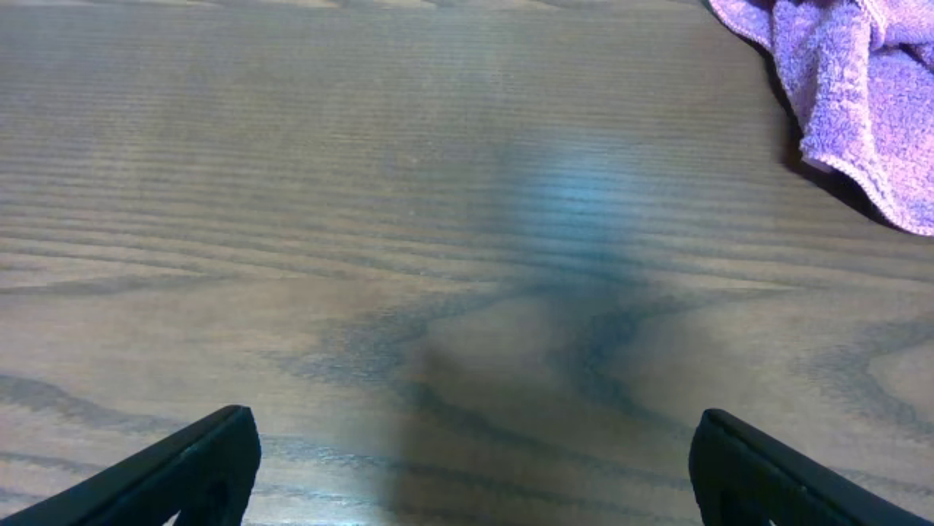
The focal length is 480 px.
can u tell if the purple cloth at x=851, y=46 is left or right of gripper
Right.
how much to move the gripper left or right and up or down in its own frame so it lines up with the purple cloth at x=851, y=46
Right by 19 cm, then up by 7 cm.
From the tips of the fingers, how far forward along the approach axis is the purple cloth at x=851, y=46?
18 cm.
